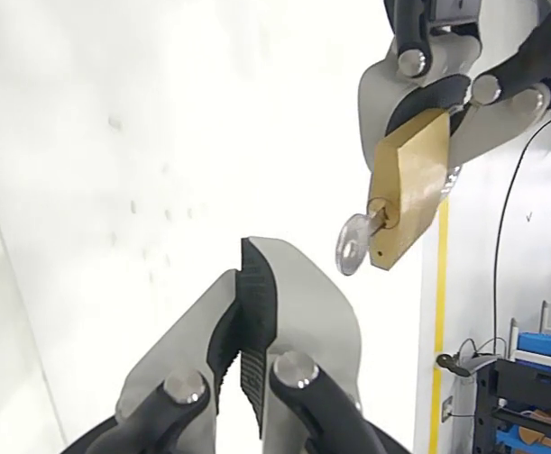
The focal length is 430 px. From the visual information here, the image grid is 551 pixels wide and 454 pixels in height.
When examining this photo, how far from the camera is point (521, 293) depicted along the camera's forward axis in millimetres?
3087

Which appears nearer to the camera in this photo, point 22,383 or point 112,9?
point 22,383

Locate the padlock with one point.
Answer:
(408, 183)

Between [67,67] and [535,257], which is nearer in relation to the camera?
[67,67]

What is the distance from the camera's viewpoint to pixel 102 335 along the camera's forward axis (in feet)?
0.812

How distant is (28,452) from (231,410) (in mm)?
149

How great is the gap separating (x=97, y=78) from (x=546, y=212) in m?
3.739

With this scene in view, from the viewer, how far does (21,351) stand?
216 mm

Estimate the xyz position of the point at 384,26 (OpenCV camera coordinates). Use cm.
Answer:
(10.0, -18.3, 42.2)

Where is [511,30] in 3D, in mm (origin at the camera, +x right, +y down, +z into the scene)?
(1345, -1118, 2665)

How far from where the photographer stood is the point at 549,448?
98.62 inches

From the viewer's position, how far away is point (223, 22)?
300 mm

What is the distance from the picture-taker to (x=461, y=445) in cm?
253.9

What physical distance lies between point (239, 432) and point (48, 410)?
155 mm

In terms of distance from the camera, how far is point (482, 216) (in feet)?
8.334

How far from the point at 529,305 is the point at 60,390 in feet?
11.881

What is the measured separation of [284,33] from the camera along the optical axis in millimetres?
338

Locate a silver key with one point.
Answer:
[355, 245]

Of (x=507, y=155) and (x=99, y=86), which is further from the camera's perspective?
(x=507, y=155)
